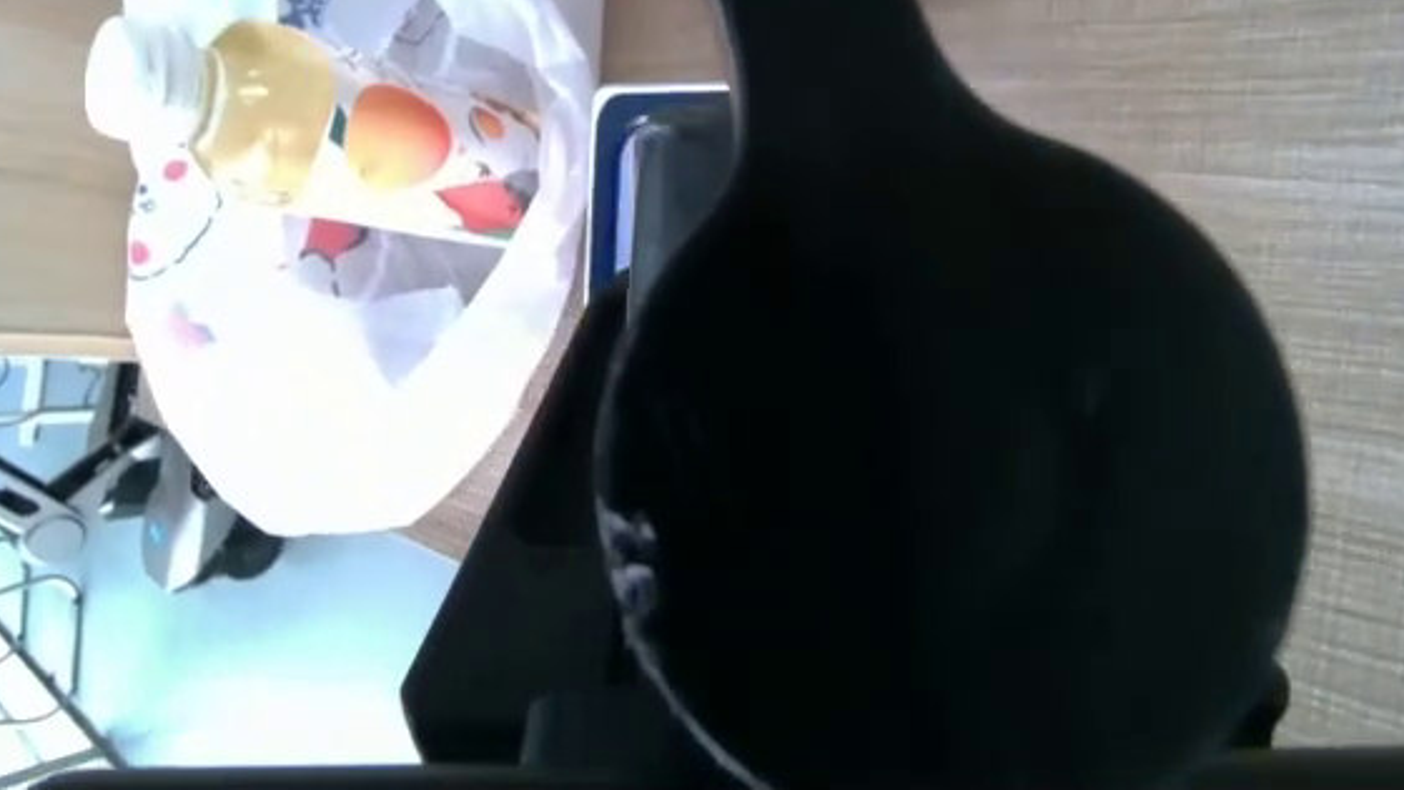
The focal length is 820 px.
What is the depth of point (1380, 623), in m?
0.201
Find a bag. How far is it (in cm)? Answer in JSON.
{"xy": [344, 339], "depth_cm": 43.3}
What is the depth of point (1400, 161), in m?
0.204
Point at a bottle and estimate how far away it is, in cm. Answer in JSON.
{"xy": [317, 139], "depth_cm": 27.8}
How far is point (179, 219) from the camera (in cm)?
37.5
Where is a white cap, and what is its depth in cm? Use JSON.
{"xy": [144, 66], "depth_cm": 24.8}
